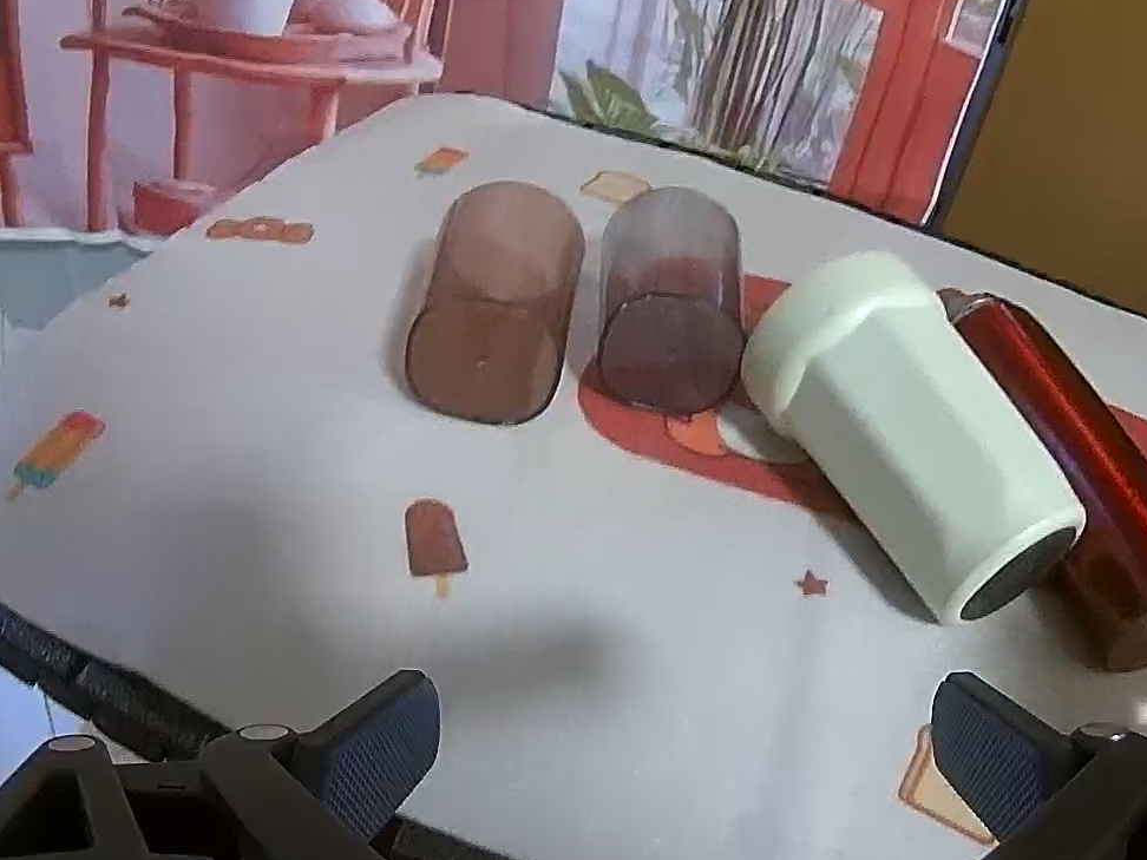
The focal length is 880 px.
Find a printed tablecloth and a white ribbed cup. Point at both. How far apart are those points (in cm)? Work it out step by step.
Printed tablecloth: pixel (651, 597), depth ~ 31.2 cm
White ribbed cup: pixel (917, 450), depth ~ 30.8 cm
Offset across the image ~ 10.8 cm
Depth offset = 31.2 - 30.8 = 0.4 cm
Distance = sqrt(offset across the image**2 + depth offset**2) = sqrt(10.8**2 + 0.4**2) = 10.8 cm
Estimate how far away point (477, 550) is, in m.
0.311
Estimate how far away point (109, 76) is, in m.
0.750
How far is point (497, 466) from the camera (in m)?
0.342
